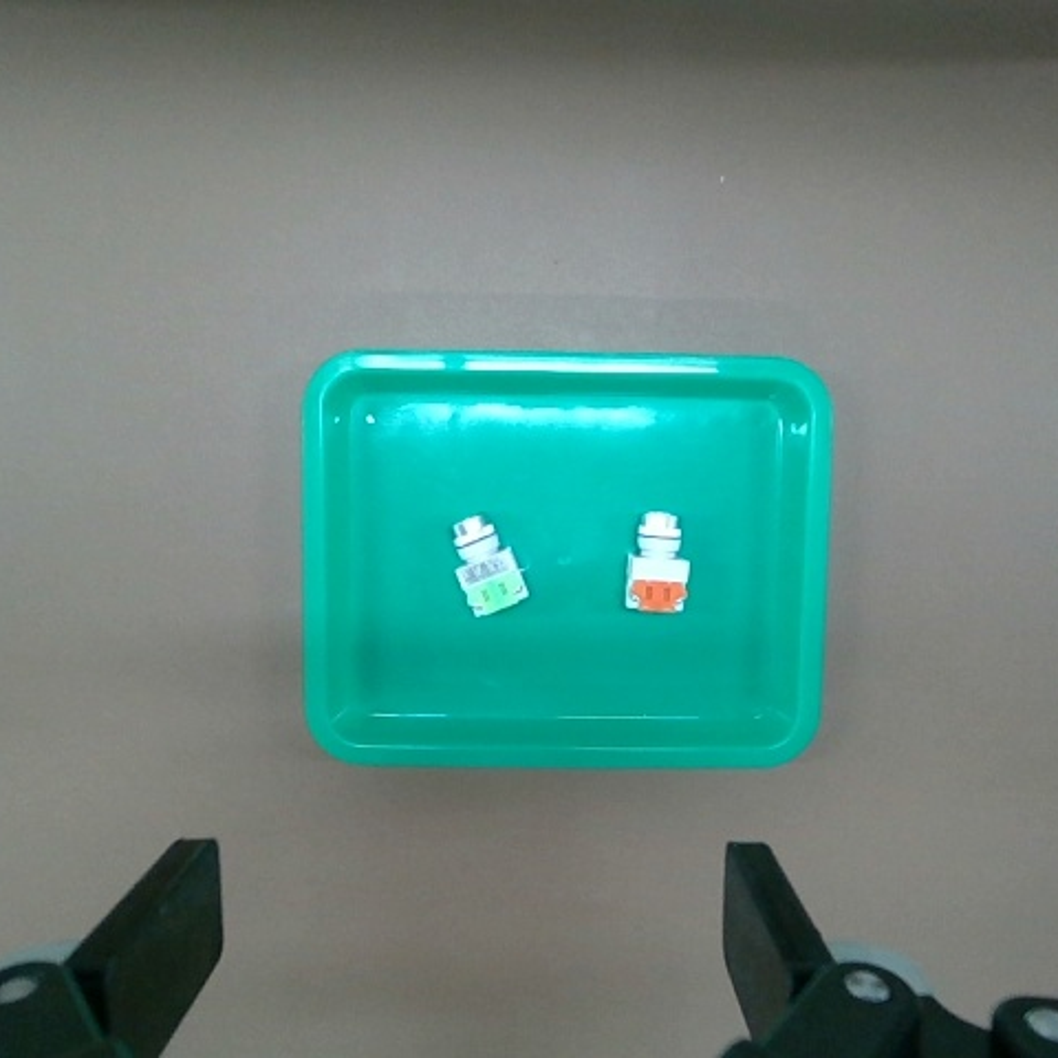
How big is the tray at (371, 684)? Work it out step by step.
Real size ≈ 33.1 cm
Edge pixels: (303, 557), (828, 563)
Apparent size = √((828 - 303)² + (563 - 557)²) = 525 px
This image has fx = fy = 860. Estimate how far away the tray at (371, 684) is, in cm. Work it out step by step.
Depth = focal length × real size / apparent size = 860 × 33.1 / 525 = 54.2 cm
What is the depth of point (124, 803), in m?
0.57
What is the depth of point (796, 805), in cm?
58.1
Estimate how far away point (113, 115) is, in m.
0.54
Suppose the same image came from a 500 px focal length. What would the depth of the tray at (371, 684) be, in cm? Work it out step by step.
Depth = focal length × real size / apparent size = 500 × 33.1 / 525 = 31.5 cm
